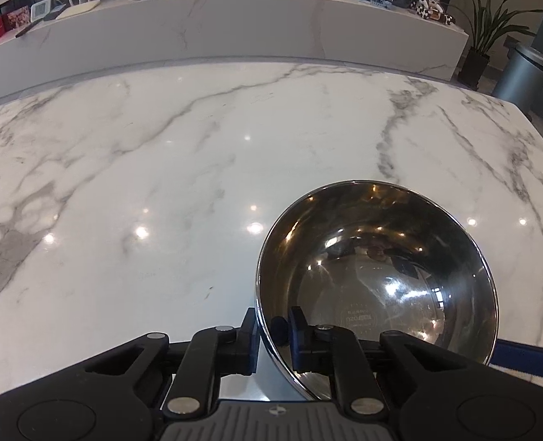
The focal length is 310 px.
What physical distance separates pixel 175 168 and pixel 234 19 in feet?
3.71

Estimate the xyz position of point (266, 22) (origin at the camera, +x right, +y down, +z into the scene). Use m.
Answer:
(-0.024, -0.822, 1.107)

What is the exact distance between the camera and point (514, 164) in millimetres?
328

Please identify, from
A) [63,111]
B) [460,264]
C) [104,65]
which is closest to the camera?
[460,264]

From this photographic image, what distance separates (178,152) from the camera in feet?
0.90

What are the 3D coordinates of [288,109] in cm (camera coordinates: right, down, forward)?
(1.9, -12.1, 32.6)

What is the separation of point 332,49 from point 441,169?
1174mm

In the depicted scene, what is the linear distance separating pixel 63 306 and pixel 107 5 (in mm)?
1341

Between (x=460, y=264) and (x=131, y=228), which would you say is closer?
(x=460, y=264)

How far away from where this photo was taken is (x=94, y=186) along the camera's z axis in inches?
9.69

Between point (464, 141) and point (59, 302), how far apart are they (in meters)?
0.46

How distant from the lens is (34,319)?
172mm

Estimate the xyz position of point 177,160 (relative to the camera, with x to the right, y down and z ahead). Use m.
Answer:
(-0.084, -0.054, 0.269)

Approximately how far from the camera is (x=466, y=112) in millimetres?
385

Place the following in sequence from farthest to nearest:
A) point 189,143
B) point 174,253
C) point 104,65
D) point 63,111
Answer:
point 104,65 → point 63,111 → point 189,143 → point 174,253

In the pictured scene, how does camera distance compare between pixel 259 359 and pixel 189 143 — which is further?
pixel 189 143

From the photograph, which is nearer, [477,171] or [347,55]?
[477,171]

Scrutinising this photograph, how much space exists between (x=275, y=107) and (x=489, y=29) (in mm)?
1606

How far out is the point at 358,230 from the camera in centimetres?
17.9

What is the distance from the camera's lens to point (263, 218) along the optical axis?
9.38 inches

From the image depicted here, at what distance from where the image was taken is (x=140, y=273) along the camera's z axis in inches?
8.00

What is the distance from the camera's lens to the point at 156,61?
1182 millimetres

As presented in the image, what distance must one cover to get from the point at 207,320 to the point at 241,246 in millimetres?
59
